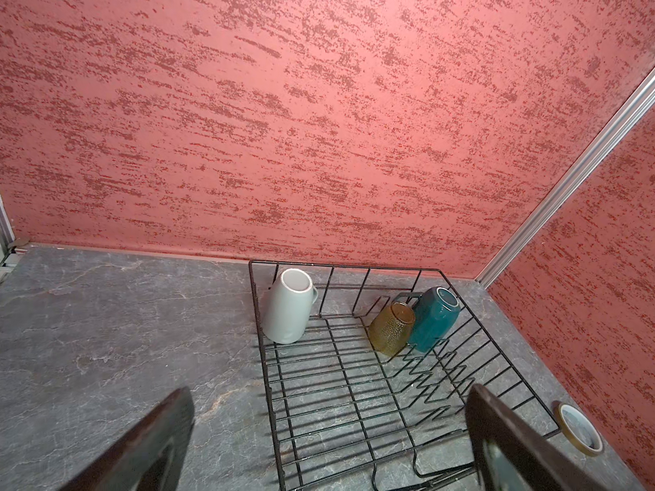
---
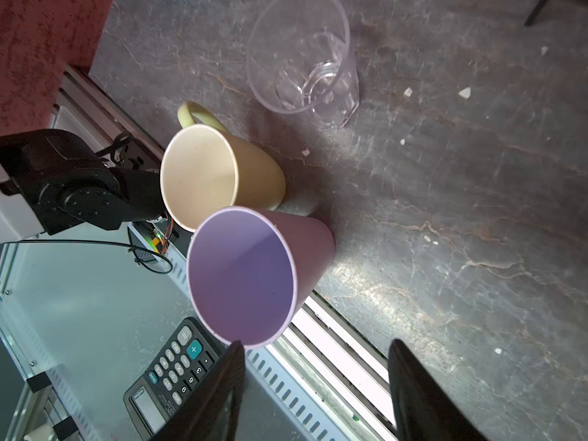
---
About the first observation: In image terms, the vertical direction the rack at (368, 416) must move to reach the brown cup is up.
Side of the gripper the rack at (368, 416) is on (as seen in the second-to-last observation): right
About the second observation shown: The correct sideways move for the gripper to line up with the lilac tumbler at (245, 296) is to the left.
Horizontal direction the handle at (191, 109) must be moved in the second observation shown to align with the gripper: right.
